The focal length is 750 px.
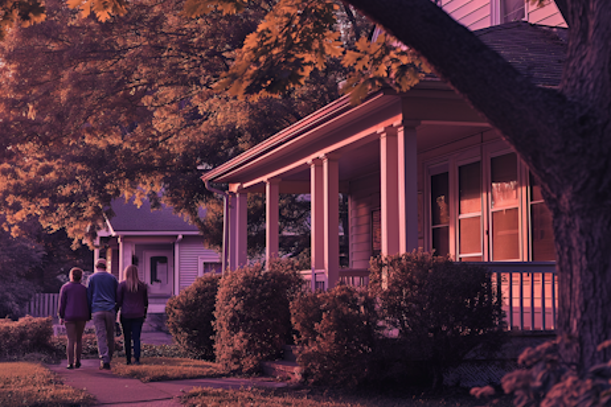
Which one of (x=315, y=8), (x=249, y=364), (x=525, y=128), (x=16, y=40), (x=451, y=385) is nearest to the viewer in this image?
(x=525, y=128)

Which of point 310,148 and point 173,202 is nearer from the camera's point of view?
point 310,148

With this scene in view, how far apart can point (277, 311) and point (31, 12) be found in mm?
7178

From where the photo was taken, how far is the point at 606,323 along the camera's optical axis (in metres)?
4.23

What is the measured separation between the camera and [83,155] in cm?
2299

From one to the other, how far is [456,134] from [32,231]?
27.2 meters

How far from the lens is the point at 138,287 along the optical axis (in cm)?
1357

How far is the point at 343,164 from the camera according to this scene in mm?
16438

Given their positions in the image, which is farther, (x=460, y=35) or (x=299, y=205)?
(x=299, y=205)

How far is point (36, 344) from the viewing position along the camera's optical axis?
55.2 feet

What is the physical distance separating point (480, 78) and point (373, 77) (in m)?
2.72

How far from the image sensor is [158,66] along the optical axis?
21634 millimetres

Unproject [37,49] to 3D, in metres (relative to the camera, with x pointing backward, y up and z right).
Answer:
(-20.59, 4.19, -7.30)

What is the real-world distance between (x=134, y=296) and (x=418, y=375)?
5.76m

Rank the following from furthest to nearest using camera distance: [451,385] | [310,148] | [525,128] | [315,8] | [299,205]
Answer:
[299,205] → [310,148] → [451,385] → [315,8] → [525,128]

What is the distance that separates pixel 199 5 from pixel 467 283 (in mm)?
4621

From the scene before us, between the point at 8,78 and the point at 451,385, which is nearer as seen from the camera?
the point at 451,385

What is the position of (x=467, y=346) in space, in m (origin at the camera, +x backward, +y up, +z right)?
(-9.20, -1.77, 2.00)

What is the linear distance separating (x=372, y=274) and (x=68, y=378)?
17.0ft

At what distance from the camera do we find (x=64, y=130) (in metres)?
21.3

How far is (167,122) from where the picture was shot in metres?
23.3

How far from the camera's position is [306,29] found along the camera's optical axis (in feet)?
23.8

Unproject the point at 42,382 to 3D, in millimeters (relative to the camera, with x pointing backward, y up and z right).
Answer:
(-10531, -2540, -3722)
